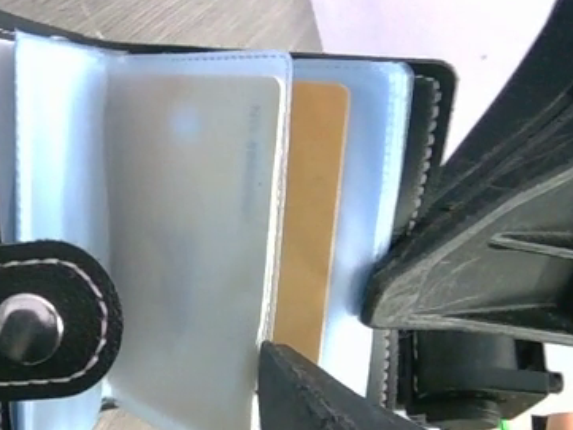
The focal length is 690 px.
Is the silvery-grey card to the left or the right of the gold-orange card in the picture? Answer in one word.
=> Left
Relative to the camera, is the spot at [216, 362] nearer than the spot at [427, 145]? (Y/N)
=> Y
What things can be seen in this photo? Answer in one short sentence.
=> A black stitched card holder with clear sleeves, a grey card, a gold-orange card, a strap with a metal snap, and black gripper fingers.
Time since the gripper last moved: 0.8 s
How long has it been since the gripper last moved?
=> 0.8 s
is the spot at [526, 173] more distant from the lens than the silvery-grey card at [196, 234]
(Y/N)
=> Y
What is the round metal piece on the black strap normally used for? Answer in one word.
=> Fastening
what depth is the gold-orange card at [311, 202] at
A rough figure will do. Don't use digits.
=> six inches
